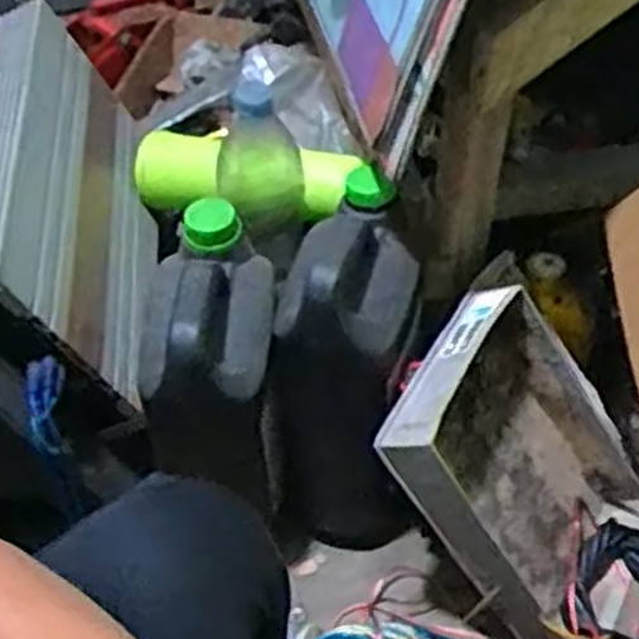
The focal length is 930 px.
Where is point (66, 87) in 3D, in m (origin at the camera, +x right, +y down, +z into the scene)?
(-0.254, -0.232, 0.944)

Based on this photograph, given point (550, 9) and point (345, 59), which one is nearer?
point (550, 9)

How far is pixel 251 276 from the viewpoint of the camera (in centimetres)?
82.5

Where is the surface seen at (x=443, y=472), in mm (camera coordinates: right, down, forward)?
(98, 121, 734)

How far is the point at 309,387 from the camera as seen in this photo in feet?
2.64

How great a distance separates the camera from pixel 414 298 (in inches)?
33.22

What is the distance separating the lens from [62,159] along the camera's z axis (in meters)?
0.88

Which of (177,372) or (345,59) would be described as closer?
(177,372)

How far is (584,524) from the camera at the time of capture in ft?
2.99

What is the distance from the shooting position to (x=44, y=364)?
2.570ft

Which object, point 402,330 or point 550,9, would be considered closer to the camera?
point 550,9

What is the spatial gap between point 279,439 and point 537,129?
441mm

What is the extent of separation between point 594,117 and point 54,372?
61.7 centimetres

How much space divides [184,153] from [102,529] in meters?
0.66

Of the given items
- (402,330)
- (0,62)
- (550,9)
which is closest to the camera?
(550,9)

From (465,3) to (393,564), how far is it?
549 millimetres

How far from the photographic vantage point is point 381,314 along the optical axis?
0.80m

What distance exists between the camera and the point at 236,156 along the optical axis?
2.847 feet

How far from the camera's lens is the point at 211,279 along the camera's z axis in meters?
0.79

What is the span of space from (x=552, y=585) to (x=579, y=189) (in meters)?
0.38

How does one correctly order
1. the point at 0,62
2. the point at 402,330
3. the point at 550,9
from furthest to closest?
the point at 0,62 → the point at 402,330 → the point at 550,9

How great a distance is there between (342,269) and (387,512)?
0.30 metres

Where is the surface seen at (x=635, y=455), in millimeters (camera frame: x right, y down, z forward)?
(329, 142, 966)
